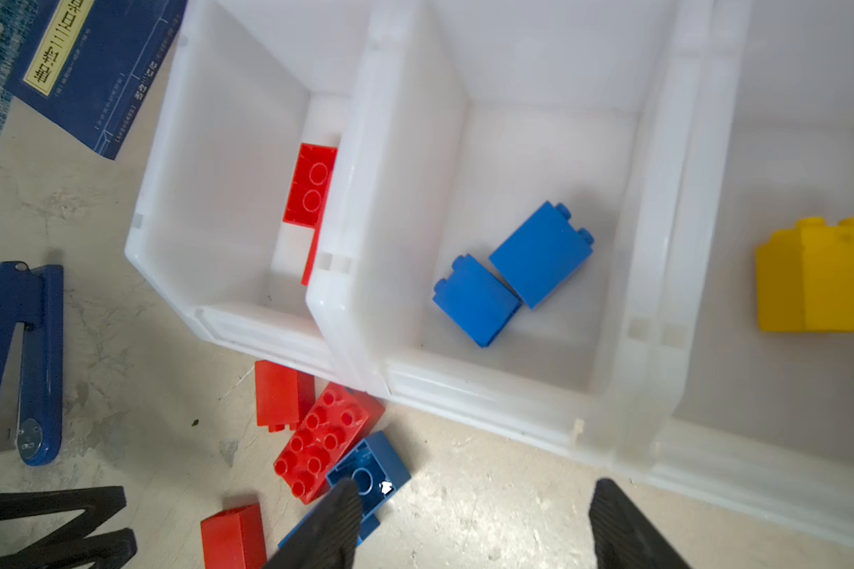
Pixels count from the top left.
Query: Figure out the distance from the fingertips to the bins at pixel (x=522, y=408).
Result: 2.6 inches from the fingertips.
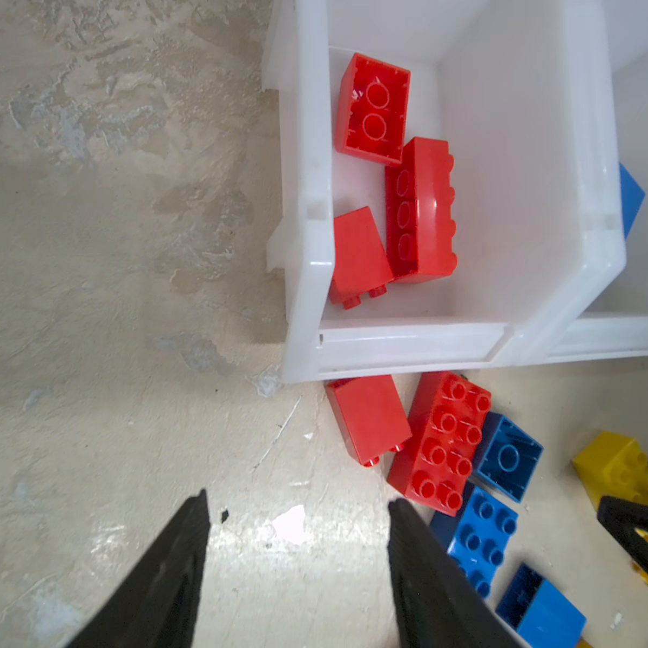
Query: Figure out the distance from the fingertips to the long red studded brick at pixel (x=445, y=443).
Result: 4.8 inches from the fingertips.
